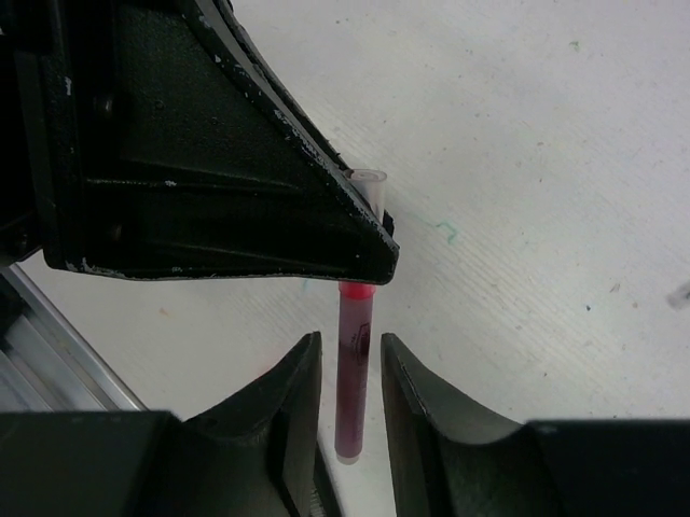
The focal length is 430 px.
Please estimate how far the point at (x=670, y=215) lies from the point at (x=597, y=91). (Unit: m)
0.090 meters
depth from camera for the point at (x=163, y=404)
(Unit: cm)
29.0 centimeters
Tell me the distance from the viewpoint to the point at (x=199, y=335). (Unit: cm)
29.0 centimeters
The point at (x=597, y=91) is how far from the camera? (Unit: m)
0.268 meters
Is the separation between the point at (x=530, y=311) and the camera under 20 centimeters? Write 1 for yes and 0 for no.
0
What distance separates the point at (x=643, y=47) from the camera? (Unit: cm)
26.6 centimeters
